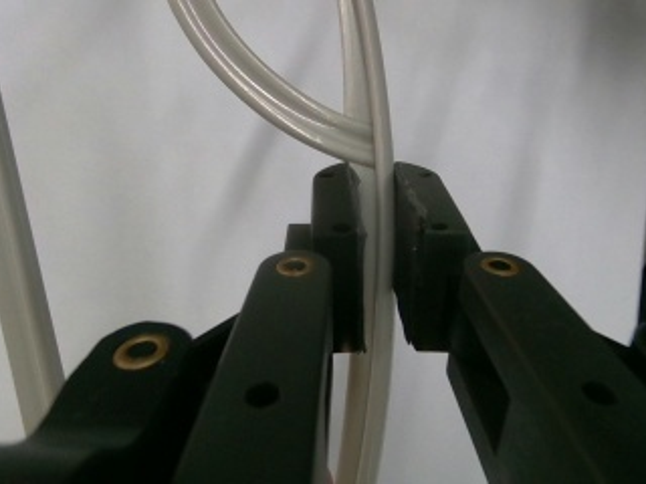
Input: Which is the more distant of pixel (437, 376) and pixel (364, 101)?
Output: pixel (437, 376)
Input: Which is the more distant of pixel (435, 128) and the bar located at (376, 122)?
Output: pixel (435, 128)
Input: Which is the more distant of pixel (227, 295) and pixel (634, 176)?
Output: pixel (634, 176)
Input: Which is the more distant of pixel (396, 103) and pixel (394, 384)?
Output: pixel (396, 103)
